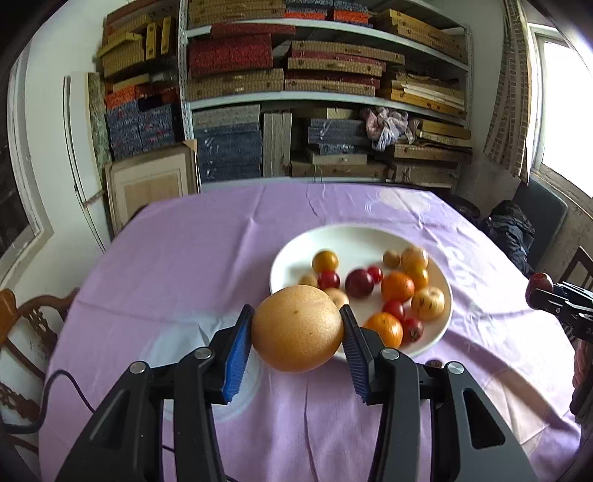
Of the pair point 358,384 and point 197,297, the one farther out is point 197,297.
Seen from the camera, point 196,79 lies at a depth of 88 cm.
Measured from the camera, the closer of point 236,252 and point 212,124 is point 236,252.
In camera coordinates, point 258,333 has a depth of 10 cm.
Judging by eye, point 325,341 is 10 cm from the camera.
Measured in 3D, the distance from point 236,252 to point 325,341 is 33 cm.
Measured point to point, point 258,333 and point 196,79 are 136 cm apart.
